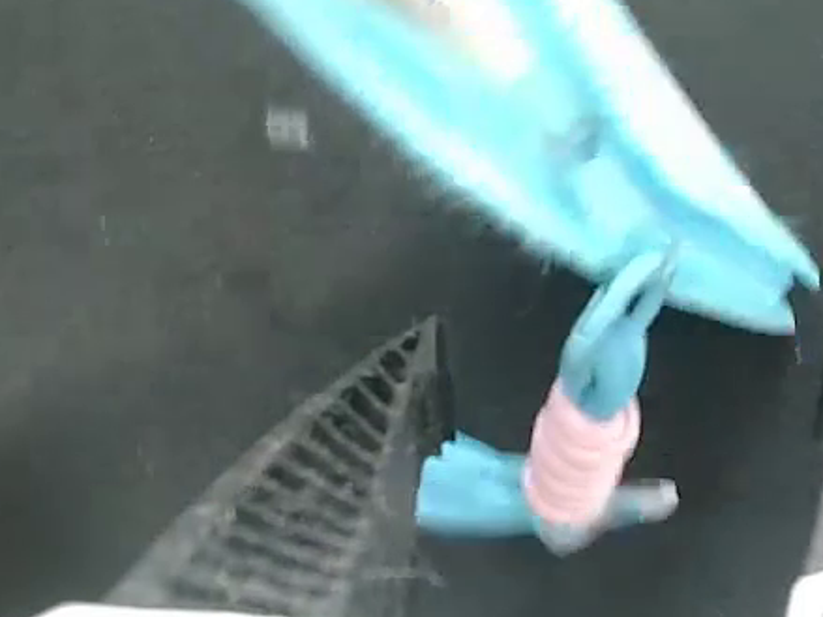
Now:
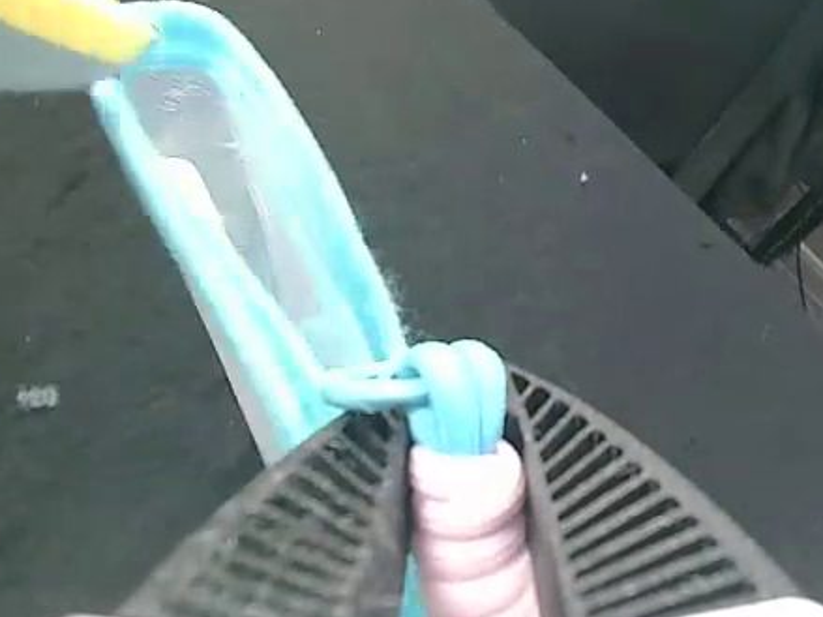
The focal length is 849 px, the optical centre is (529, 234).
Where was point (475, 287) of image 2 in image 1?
[775, 108]
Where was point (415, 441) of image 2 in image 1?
moved
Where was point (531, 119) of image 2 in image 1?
out of view
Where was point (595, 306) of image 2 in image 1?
out of view
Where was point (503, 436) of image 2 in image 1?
moved
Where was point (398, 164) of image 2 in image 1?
out of view
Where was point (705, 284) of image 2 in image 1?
out of view
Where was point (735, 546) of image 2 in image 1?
on the gripper
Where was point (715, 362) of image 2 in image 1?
out of view
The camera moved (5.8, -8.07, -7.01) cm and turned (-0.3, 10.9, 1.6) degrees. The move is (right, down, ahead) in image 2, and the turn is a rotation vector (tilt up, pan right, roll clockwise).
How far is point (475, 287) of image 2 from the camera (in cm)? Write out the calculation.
Match in image 1: (775, 108)
Lens distortion: small
Without the rotation = (775, 108) rotated by (0.3, -10.9, -1.6) degrees = (604, 104)
Disparity in y = 104 - 287 = -183 px
Pixels from centre = 104 - 234 = -130 px
Depth = (focal length * move down - pixels from centre * move ahead) / disparity = (849 * (-8.07) - (-130) * (-7.01)) / (-183) = (-6851.43 - 911.3) / (-183) = -7762.73 / (-183) = 42.4 cm
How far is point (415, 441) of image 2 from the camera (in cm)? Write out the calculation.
Match in image 1: it moved, so can't triangulate
Depth by eye ~ 11.4 cm
